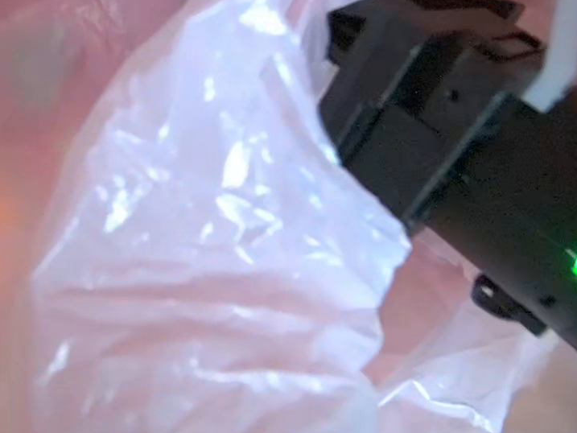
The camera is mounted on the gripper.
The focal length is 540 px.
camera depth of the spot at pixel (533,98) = 152 mm
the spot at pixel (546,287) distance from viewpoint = 163 mm
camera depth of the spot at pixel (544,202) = 157 mm
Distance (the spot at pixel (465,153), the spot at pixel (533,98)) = 19 mm
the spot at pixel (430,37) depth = 137 mm
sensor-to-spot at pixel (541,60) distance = 152 mm
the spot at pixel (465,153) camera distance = 154 mm
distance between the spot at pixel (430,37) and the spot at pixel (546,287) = 69 mm
